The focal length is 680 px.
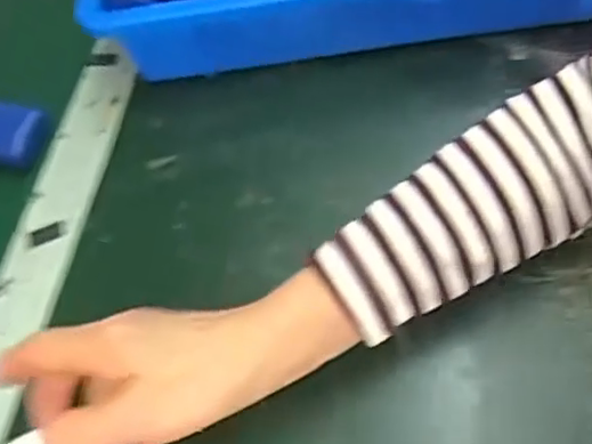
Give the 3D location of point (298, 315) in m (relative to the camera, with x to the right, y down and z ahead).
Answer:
(0.002, 0.041, 0.319)

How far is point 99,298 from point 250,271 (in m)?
0.089

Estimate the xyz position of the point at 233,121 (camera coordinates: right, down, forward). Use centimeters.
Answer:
(-4.2, -7.1, 48.2)

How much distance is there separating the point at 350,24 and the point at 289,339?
0.237 m

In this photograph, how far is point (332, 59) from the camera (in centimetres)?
49.0

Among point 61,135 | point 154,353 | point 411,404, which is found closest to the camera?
point 154,353

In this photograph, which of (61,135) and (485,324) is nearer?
(485,324)

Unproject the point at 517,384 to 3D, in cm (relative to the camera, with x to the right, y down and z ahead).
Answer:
(11.9, 8.6, 36.8)

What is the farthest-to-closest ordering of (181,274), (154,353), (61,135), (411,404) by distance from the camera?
1. (61,135)
2. (181,274)
3. (411,404)
4. (154,353)

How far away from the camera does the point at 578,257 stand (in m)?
0.389

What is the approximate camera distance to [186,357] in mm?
312

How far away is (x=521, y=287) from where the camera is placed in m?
0.392

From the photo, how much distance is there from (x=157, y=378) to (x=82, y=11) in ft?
0.833

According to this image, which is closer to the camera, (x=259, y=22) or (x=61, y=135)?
(x=259, y=22)

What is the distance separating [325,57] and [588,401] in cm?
28.5

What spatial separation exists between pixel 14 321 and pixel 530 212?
12.13 inches

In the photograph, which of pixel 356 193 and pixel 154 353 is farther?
pixel 356 193

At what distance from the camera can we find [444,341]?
38.1 cm

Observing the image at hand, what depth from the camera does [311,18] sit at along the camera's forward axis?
449 mm

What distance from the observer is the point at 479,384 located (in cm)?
37.1

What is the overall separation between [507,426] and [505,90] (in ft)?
0.734

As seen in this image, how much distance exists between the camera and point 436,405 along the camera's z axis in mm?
370

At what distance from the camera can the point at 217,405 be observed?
0.317m
